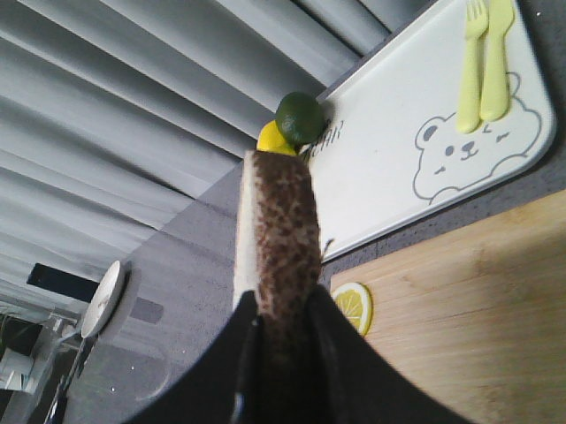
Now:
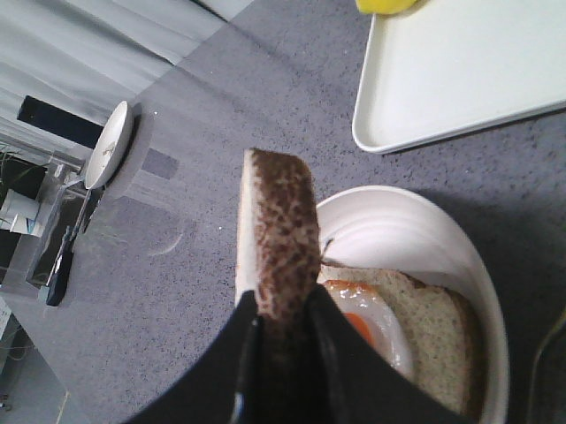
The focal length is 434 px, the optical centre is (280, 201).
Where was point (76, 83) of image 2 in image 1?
[79, 249]
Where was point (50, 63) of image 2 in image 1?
[59, 235]
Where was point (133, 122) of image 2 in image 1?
[124, 277]
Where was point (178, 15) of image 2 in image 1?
[159, 198]
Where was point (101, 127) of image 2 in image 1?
[97, 283]
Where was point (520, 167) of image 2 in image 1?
hidden
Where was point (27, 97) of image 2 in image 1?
[37, 264]
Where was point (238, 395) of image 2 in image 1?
on the gripper
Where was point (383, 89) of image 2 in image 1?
hidden
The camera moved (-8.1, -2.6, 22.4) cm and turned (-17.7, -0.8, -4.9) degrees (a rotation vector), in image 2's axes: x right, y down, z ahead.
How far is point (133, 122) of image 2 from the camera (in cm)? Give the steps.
Same point in image 1: (124, 277)
Lens distortion: small
Corrected for the turn = (124, 277) rotated by (17.7, 0.8, 4.9) degrees = (131, 129)
Shift in y = 129 − 122 = 7 px, too small to triangulate
Estimated depth ≈ 92.9 cm
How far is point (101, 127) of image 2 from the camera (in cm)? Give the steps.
Same point in image 1: (97, 283)
Lens distortion: small
Corrected for the turn = (97, 283) rotated by (17.7, 0.8, 4.9) degrees = (104, 132)
Shift in y = 132 − 127 = 5 px, too small to triangulate
Estimated depth ≈ 117.4 cm
